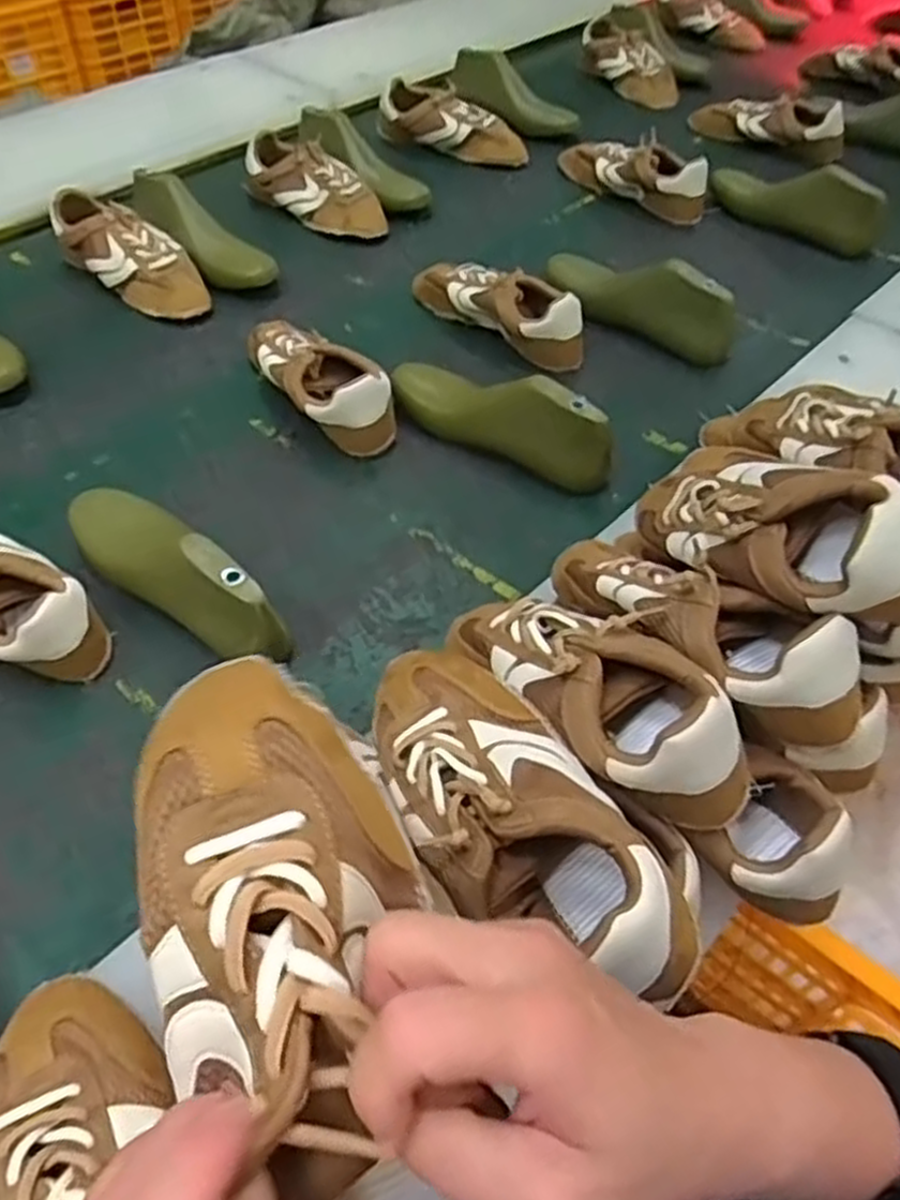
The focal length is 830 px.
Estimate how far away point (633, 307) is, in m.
0.883
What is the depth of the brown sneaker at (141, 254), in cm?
95.8
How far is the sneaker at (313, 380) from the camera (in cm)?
82.7
